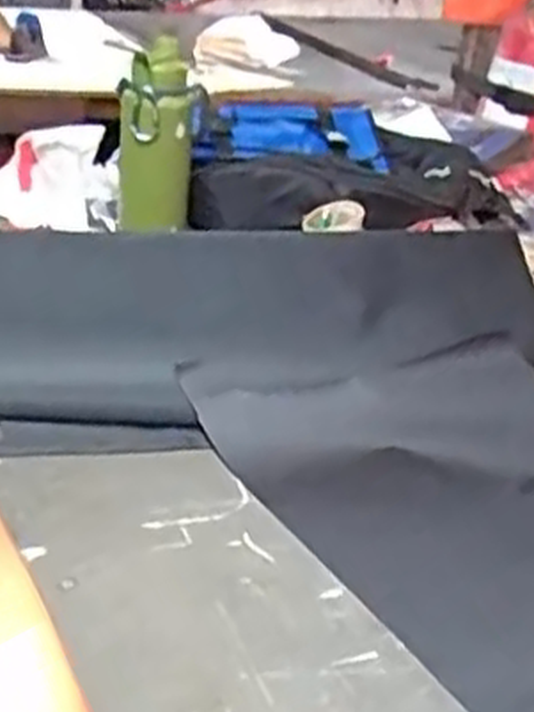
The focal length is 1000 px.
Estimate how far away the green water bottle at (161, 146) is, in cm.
129.3
